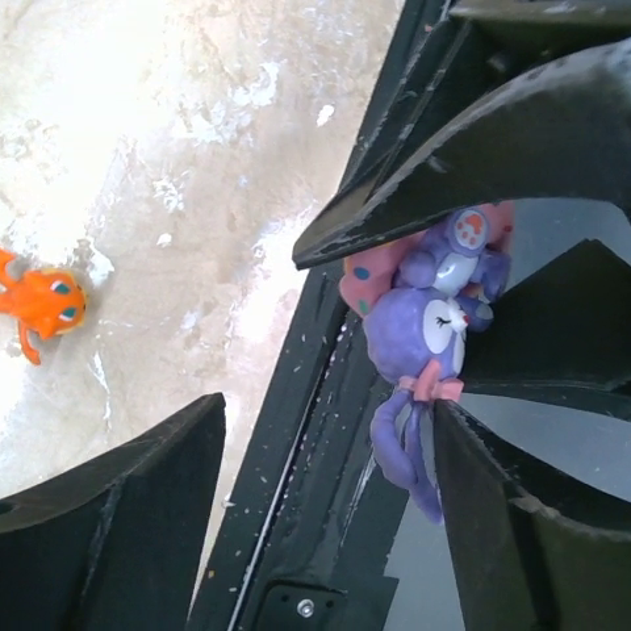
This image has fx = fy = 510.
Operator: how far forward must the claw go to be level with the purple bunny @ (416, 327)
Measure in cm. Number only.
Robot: 1.1
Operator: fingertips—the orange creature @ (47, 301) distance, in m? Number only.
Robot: 0.219
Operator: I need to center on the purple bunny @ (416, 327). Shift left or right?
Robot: right
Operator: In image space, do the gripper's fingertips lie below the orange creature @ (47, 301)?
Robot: yes
